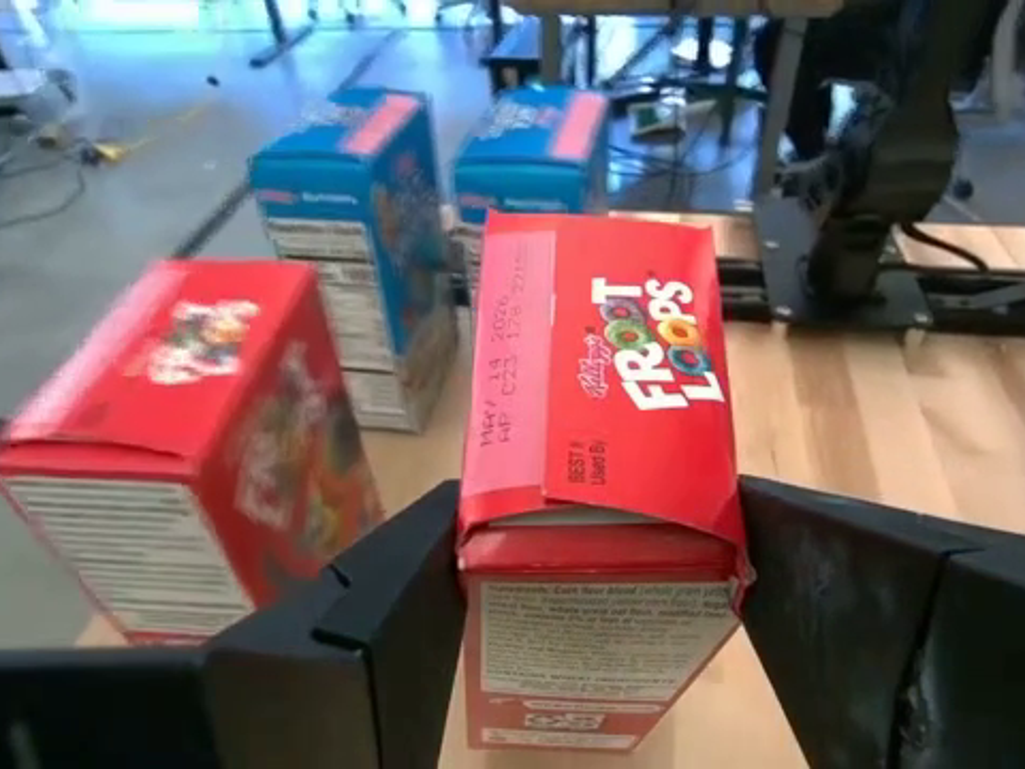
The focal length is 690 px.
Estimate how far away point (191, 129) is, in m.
3.378
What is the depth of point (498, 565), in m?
0.093
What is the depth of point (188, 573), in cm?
14.9
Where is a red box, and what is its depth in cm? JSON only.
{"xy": [174, 462], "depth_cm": 13.1}
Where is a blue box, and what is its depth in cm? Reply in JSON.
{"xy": [530, 169], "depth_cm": 21.4}
